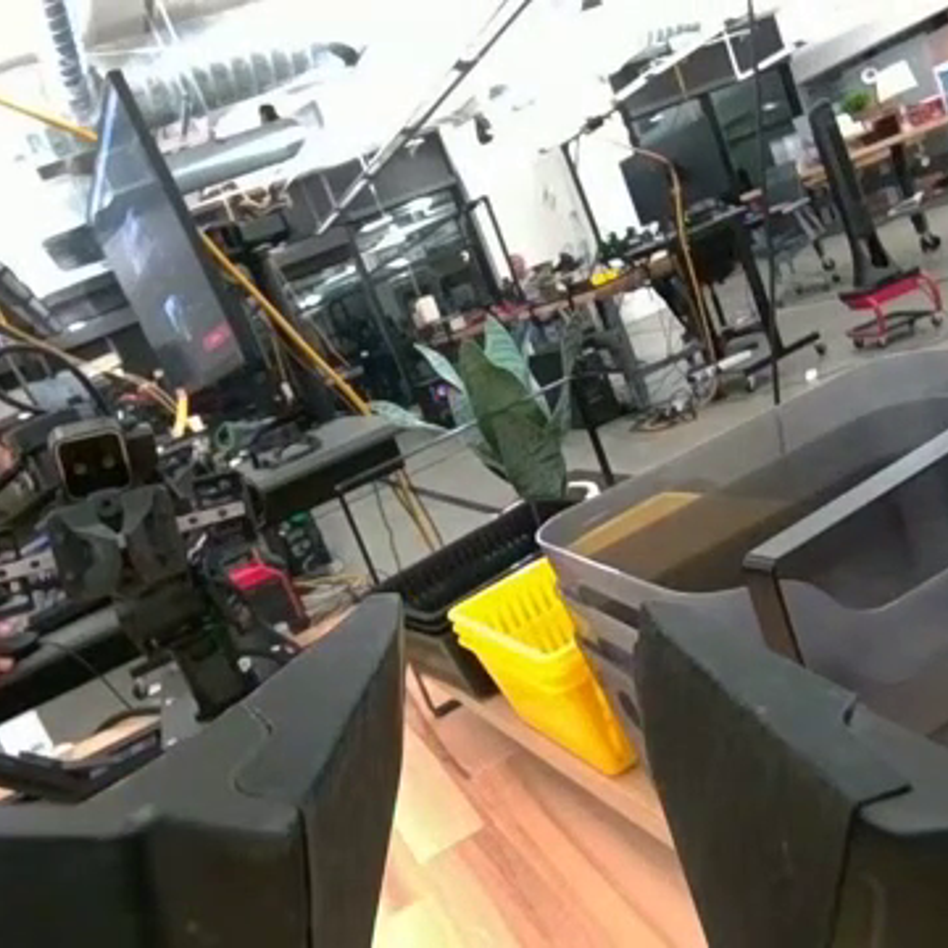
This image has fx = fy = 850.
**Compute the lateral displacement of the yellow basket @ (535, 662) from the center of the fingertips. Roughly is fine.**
Close to 1 inch right.

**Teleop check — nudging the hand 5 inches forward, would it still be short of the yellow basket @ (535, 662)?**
yes

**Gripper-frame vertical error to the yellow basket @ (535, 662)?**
It's 6.1 inches down.

